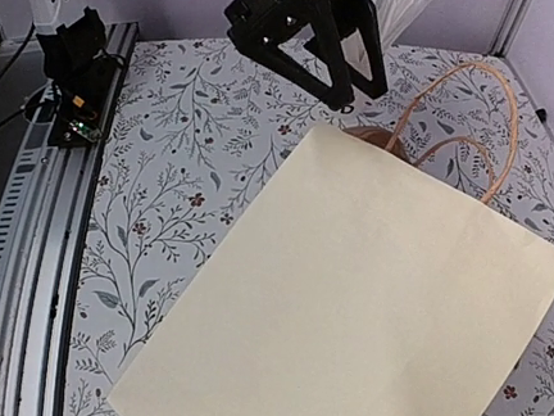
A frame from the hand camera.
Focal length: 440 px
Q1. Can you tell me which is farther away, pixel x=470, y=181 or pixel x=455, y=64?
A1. Pixel x=455, y=64

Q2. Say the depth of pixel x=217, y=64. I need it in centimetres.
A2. Approximately 67.8cm

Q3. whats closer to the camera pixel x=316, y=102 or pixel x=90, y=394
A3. Pixel x=90, y=394

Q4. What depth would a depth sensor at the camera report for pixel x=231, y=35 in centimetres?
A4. Approximately 27.4cm

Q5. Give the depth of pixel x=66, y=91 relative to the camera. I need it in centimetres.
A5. Approximately 55.0cm

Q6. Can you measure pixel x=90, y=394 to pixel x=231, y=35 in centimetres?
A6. Approximately 35.4cm

